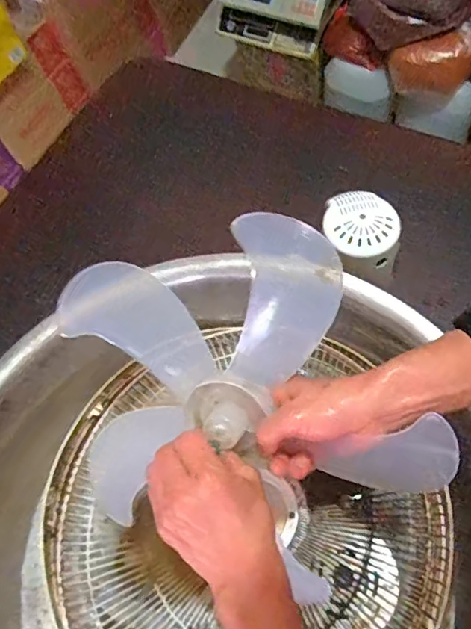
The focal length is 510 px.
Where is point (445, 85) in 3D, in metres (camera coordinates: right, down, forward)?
(0.542, -0.591, 1.249)

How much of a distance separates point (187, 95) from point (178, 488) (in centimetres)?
79.1

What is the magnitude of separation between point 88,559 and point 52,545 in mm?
45

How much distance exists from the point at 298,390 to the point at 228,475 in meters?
0.092

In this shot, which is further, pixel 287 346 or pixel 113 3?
pixel 113 3

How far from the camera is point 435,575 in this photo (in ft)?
1.680

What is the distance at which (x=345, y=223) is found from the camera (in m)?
0.665

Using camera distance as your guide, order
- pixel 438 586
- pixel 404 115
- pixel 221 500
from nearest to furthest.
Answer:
pixel 221 500 < pixel 438 586 < pixel 404 115

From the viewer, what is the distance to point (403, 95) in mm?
1322

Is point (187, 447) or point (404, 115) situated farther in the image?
point (404, 115)

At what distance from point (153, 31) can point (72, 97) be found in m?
0.362

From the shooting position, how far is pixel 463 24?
1.138 meters

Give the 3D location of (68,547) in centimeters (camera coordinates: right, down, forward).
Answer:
(-19.3, 27.1, 63.0)

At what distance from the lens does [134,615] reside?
611mm

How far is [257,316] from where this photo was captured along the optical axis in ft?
2.176

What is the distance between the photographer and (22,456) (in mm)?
642

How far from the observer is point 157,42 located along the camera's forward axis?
1.731m

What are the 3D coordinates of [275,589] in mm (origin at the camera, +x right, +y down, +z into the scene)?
(31, 201, 387)

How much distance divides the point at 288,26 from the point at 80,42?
72.8 centimetres

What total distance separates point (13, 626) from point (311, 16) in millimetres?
1393

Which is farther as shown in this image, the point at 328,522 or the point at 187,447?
the point at 328,522

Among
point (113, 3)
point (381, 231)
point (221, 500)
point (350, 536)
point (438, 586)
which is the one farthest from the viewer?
point (113, 3)

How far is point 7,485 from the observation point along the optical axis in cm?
62.4
